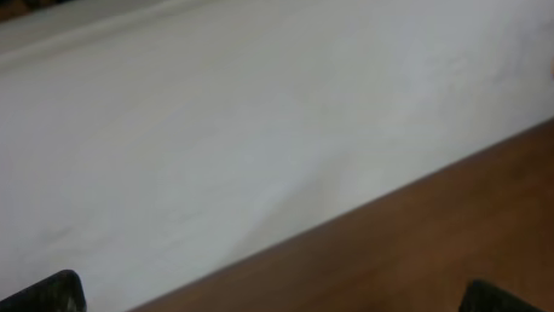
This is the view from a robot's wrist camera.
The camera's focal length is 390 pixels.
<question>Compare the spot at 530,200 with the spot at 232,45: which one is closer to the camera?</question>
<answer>the spot at 232,45</answer>
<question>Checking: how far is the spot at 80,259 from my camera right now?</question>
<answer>48.8 cm</answer>
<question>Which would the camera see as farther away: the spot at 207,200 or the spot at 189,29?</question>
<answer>the spot at 207,200</answer>
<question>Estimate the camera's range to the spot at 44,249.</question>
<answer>46.2 cm</answer>
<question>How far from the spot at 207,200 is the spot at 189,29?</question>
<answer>21.9 cm</answer>
